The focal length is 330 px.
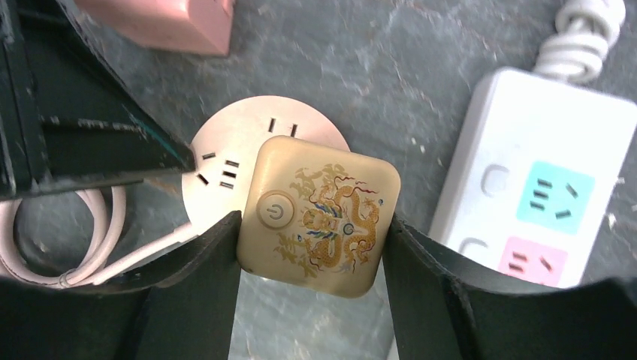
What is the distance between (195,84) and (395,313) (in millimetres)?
182

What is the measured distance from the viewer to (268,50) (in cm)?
20.9

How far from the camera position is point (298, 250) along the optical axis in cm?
12.2

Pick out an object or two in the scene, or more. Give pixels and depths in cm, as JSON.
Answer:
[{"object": "cream cube plug", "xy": [319, 214], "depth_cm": 12.2}, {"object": "white power strip", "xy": [526, 172], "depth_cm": 17.3}, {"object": "round pink socket", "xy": [240, 135], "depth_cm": 18.0}]

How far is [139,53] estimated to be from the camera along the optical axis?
0.21 meters

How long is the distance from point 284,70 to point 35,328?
7.53 inches

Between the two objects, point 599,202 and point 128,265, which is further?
point 128,265

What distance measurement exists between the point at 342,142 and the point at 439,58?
87 mm

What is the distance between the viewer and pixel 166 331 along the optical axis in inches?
2.72

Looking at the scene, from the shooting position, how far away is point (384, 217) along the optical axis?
0.12 m

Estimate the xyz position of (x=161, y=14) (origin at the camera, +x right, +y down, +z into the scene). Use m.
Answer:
(-0.075, -0.080, 0.155)

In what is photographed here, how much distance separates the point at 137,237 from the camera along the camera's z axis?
22.0 centimetres

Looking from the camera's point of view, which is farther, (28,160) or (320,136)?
(320,136)

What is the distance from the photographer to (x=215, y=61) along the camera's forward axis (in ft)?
0.69

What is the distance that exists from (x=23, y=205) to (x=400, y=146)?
0.26 m

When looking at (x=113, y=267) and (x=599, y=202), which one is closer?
(x=599, y=202)

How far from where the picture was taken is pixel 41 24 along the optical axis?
0.389 feet

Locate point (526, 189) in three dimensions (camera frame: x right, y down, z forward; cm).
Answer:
(11.3, 0.4, 17.3)
